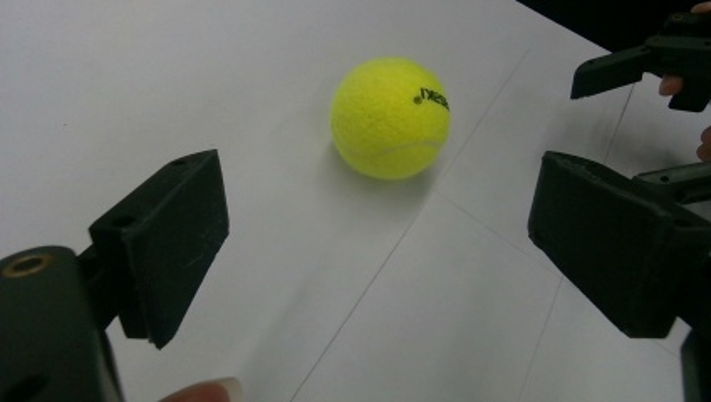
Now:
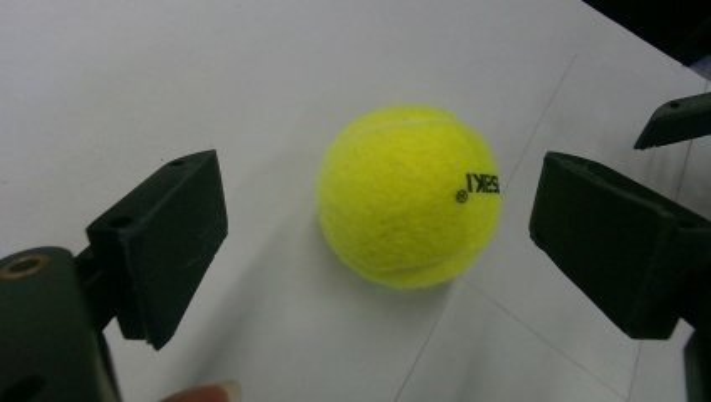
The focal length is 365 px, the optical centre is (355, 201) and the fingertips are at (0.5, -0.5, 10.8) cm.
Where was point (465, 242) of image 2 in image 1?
[422, 130]
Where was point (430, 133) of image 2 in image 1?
[398, 66]
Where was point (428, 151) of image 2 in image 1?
[397, 74]
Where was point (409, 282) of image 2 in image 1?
[390, 165]
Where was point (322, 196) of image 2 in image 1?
[333, 113]
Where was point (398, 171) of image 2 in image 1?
[378, 86]
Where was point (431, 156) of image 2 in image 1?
[399, 77]
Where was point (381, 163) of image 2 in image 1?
[368, 82]
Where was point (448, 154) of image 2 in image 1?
[409, 76]
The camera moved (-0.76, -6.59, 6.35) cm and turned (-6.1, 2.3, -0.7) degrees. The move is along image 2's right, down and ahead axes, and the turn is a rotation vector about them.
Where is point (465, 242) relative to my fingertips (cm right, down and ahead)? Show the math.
Match in image 1: (422, 130)
Lens distortion: small
With the camera's turn undone = (422, 130) rotated by (6.1, -2.3, 0.7) degrees = (410, 90)
Disparity in y = 90 - 242 = -152 px
Pixels from centre = 90 - 201 = -111 px
Depth = (focal length × move down - pixels from centre × move ahead) / disparity = (365 × (-6.59) - (-111) × 6.35) / (-152) = (-2405.35 - (-704.85)) / (-152) = -1700.5 / (-152) = 11.2 cm
Right of the camera = (x - centre x) × depth / focal length = (465 - 355) × 11.2 / 365 = 3.4 cm
Down from the camera = (y - centre y) × depth / focal length = (242 - 201) × 11.2 / 365 = 1.3 cm
Offset = (right, down, depth) - fingertips = (3.4, 1.3, 11.2) - (0.5, -0.5, 10.8) = (2.9, 1.8, 0.4) cm
Would closing now pinch that exact spot? maybe
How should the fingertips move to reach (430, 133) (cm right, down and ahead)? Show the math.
Match in image 1: (398, 66)
Lens distortion: small
With the camera's turn undone = (398, 66) rotated by (6.1, -2.3, 0.7) degrees = (387, 21)
Disparity in y = 21 - 133 = -112 px
Pixels from centre = 21 - 201 = -180 px
Depth = (focal length × move down - pixels from centre × move ahead) / disparity = (365 × (-6.59) - (-180) × 6.35) / (-112) = (-2405.35 - (-1143)) / (-112) = -1262.35 / (-112) = 11.3 cm
Right of the camera = (x - centre x) × depth / focal length = (430 - 355) × 11.3 / 365 = 2.3 cm
Down from the camera = (y - centre y) × depth / focal length = (133 - 201) × 11.3 / 365 = -2.1 cm
Offset = (right, down, depth) - fingertips = (2.3, -2.1, 11.3) - (0.5, -0.5, 10.8) = (1.8, -1.6, 0.5) cm
Would closing now pinch that exact spot? maybe
